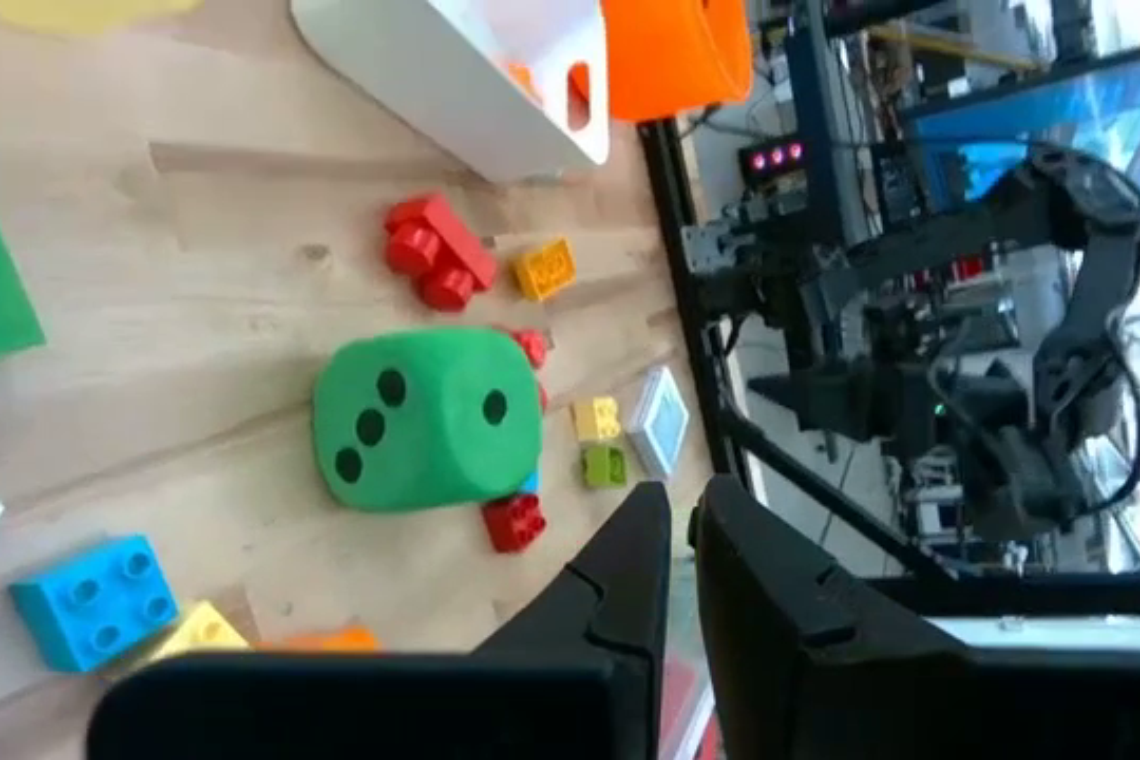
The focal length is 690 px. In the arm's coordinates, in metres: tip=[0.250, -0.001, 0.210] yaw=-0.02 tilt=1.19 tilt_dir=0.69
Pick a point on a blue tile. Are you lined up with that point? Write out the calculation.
Blue tile: at (96, 602)
Going straight down, the gripper lands at: (6, 550)
Error right in the picture ≈ 0.018 m
Error up in the picture ≈ -0.016 m
Picture right, in the arm's axes = (cos(yaw), sin(yaw)) = (cos(-0.02), sin(-0.02)) = (1.000, -0.020)
Picture up, in the arm's axes = (-sin(yaw), cos(yaw)) = (0.020, 1.000)
Move = error right × picture right + error up × picture up = 0.018 × (1.000, -0.020) + (-0.016) × (0.020, 1.000) = (0.018, -0.016) m
New position = tip + move = (0.250, -0.001) + (0.018, -0.016) = (0.268, -0.017) m
Length of the move = √(0.018² + (-0.016)²) = 0.024 m
Lined up (within 0.02 m)? 0.024 ≥ 0.02, so no
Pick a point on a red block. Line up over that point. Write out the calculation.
Red block: at (514, 518)
Going straight down, the gripper lands at: (6, 550)
Error right in the picture ≈ 0.238 m
Error up in the picture ≈ 0.032 m
Picture right, in the arm's axes = (cos(yaw), sin(yaw)) = (cos(-0.02), sin(-0.02)) = (1.000, -0.020)
Picture up, in the arm's axes = (-sin(yaw), cos(yaw)) = (0.020, 1.000)
Move = error right × picture right + error up × picture up = 0.238 × (1.000, -0.020) + 0.032 × (0.020, 1.000) = (0.239, 0.027) m
New position = tip + move = (0.250, -0.001) + (0.239, 0.027) = (0.489, 0.026) m
Length of the move = √(0.239² + 0.027²) = 0.241 m
Already lined up (within 0.02 m)? 0.241 ≥ 0.02, so no
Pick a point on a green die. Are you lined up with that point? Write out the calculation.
Green die: at (429, 423)
Going straight down, the gripper lands at: (6, 550)
Error right in the picture ≈ 0.105 m
Error up in the picture ≈ 0.055 m
Picture right, in the arm's axes = (cos(yaw), sin(yaw)) = (cos(-0.02), sin(-0.02)) = (1.000, -0.020)
Picture up, in the arm's axes = (-sin(yaw), cos(yaw)) = (0.020, 1.000)
Move = error right × picture right + error up × picture up = 0.105 × (1.000, -0.020) + 0.055 × (0.020, 1.000) = (0.106, 0.053) m
New position = tip + move = (0.250, -0.001) + (0.106, 0.053) = (0.356, 0.052) m
Length of the move = √(0.106² + 0.053²) = 0.119 m
Lined up (within 0.02 m)? 0.119 ≥ 0.02, so no
